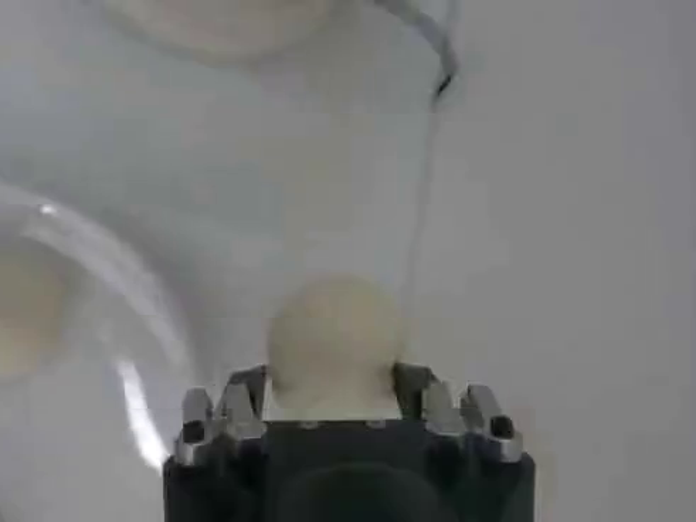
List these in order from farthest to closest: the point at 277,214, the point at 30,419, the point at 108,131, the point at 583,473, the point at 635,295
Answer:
the point at 635,295
the point at 583,473
the point at 277,214
the point at 108,131
the point at 30,419

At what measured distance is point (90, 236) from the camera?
312 millimetres

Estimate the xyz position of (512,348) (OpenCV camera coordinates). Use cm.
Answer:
(19.1, 10.2, 55.7)

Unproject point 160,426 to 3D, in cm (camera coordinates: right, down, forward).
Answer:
(-14.2, 12.5, 33.7)

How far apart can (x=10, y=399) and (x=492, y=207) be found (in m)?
0.506

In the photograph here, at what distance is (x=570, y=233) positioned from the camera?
630mm

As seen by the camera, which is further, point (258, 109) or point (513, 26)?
point (513, 26)

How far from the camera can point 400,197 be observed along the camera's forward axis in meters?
0.499

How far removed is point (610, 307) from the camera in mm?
661

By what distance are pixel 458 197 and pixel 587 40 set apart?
0.332 meters

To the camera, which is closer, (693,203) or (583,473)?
(583,473)

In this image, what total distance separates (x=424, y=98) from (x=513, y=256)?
0.214m

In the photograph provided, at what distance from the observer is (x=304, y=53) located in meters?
0.455

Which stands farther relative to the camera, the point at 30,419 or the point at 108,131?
the point at 108,131

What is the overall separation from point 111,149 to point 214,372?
19.4 centimetres

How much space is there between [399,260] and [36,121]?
342 millimetres

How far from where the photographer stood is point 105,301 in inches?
12.67

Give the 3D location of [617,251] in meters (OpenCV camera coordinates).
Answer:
(0.375, -0.013, 0.676)

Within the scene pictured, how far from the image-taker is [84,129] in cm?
33.4

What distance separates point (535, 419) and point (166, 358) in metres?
0.434

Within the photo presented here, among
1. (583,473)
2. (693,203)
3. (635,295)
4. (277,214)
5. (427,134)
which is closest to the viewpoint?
(277,214)

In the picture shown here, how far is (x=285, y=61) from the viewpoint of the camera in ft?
1.451

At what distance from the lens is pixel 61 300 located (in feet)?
1.010
